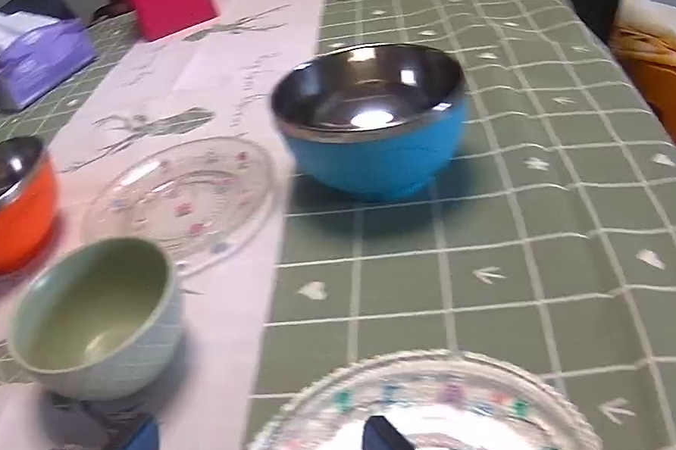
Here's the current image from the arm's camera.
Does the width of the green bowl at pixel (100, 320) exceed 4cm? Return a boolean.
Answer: True
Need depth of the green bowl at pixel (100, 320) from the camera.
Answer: Around 32.9cm.
